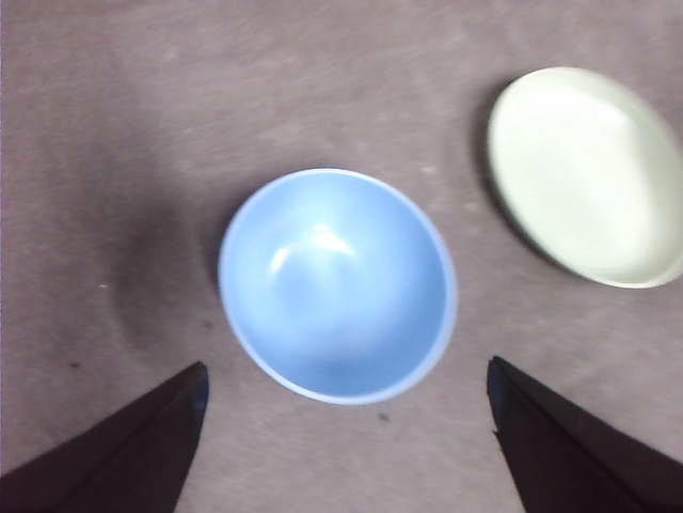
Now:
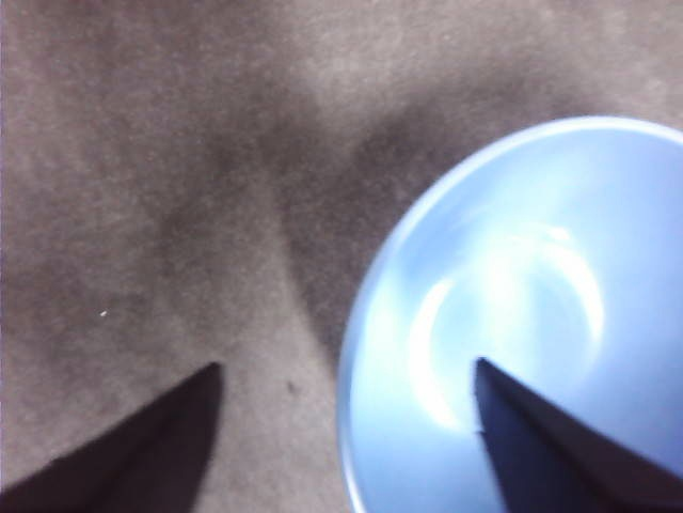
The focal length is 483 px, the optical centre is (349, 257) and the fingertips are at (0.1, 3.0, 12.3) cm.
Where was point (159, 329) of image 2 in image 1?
[134, 293]
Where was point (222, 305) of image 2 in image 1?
[166, 280]
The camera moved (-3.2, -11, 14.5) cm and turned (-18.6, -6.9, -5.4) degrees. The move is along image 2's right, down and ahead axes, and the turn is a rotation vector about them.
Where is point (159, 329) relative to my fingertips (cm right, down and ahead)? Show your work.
Same point in image 1: (134, 293)
Lens distortion: small
With the camera's turn undone = (134, 293) rotated by (18.6, 6.9, 5.4) degrees = (200, 118)
Disparity in y = 118 - 329 = -211 px
Pixels from centre = 118 - 257 = -139 px
Depth = (focal length * move down - pixels from centre * move ahead) / disparity = (483 * (-11) - (-139) * 14.5) / (-211) = (-5313 - (-2015.5)) / (-211) = -3297.5 / (-211) = 15.6 cm
Right of the camera = (x - centre x) * depth / focal length = (159 - 349) * 15.6 / 483 = -6.1 cm
Down from the camera = (y - centre y) * depth / focal length = (329 - 257) * 15.6 / 483 = 2.3 cm
From the fingertips = (right, down, depth) - fingertips = (-6.1, 2.3, 15.6) - (0.1, 3.0, 12.3) = (-6.2, -0.7, 3.3) cm
Between the fingers? no
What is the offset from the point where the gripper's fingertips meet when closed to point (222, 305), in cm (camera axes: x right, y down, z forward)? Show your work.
Same point in image 1: (166, 280)
Lens distortion: small
With the camera's turn undone = (166, 280) rotated by (18.6, 6.9, 5.4) degrees = (230, 107)
Disparity in y = 107 - 305 = -198 px
Pixels from centre = 107 - 257 = -150 px
Depth = (focal length * move down - pixels from centre * move ahead) / disparity = (483 * (-11) - (-150) * 14.5) / (-198) = (-5313 - (-2175)) / (-198) = -3138 / (-198) = 15.8 cm
Right of the camera = (x - centre x) * depth / focal length = (222 - 349) * 15.8 / 483 = -4.2 cm
Down from the camera = (y - centre y) * depth / focal length = (305 - 257) * 15.8 / 483 = 1.6 cm
From the fingertips = (right, down, depth) - fingertips = (-4.2, 1.6, 15.8) - (0.1, 3.0, 12.3) = (-4.3, -1.4, 3.5) cm
Between the fingers? no
